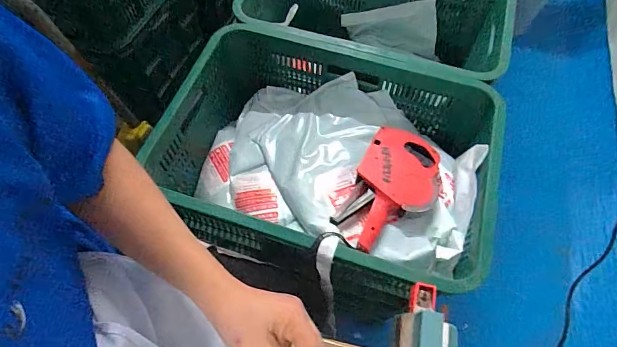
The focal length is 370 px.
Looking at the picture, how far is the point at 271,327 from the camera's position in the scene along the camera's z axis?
324 millimetres

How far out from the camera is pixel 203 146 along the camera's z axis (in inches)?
28.48

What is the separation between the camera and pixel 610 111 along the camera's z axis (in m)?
1.241

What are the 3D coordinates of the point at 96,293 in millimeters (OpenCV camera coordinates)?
(-206, 117, 357)

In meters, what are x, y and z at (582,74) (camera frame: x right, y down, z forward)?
(0.961, -0.346, 1.290)

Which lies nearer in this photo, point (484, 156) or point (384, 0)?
point (484, 156)

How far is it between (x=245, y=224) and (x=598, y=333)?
3.411ft

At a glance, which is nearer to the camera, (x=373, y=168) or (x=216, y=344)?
(x=216, y=344)

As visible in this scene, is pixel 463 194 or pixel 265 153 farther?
pixel 265 153

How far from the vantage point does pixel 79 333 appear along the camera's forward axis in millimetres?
331

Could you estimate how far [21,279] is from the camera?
12.53 inches

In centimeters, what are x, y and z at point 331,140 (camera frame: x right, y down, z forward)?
(4.3, -6.3, 69.8)

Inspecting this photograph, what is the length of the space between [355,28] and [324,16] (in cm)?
9.9

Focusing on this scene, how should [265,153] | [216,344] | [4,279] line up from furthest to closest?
[265,153], [216,344], [4,279]

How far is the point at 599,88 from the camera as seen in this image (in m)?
1.270

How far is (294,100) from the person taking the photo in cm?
75.9

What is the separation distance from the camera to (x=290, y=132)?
0.716 metres

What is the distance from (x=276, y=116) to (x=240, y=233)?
0.846ft

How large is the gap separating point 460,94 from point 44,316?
0.659 m

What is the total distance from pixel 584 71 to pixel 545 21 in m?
0.250

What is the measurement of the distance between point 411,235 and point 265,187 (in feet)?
0.879

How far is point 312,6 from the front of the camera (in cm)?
101.5

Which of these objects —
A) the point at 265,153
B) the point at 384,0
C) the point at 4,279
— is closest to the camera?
the point at 4,279
